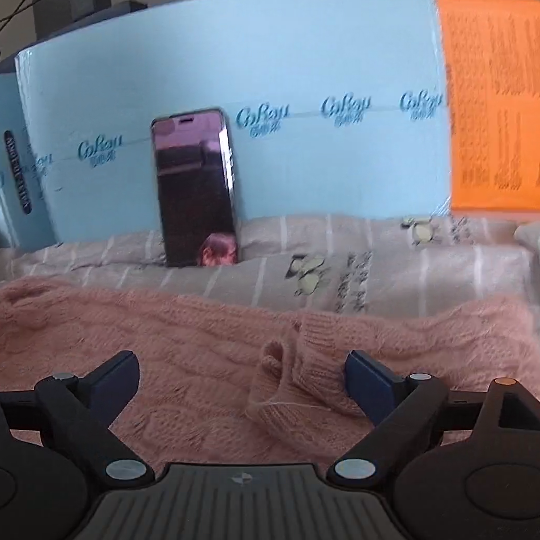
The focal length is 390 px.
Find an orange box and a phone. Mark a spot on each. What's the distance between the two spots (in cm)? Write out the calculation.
Orange box: at (505, 45), depth ≈ 33.3 cm
Phone: at (193, 152), depth ≈ 36.1 cm
Difference across the image ≈ 40.1 cm
Depth difference = 36.1 − 33.3 = 2.8 cm
Total distance = √(difference across the image² + depth difference²) = √(40.1² + 2.8²) = 40.2 cm
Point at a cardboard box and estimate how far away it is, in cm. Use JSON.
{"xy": [326, 82], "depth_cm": 35.1}
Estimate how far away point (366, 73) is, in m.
0.346
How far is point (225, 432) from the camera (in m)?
0.168
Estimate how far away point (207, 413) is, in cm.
17.7
